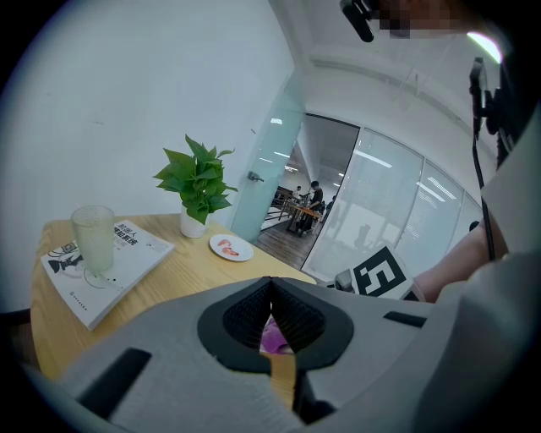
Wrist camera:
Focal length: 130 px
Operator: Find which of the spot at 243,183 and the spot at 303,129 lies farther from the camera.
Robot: The spot at 303,129.
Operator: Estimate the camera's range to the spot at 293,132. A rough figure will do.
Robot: 161 cm.
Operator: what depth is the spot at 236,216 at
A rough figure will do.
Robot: 126 cm.
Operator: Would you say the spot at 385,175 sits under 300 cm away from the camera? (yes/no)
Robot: Yes.
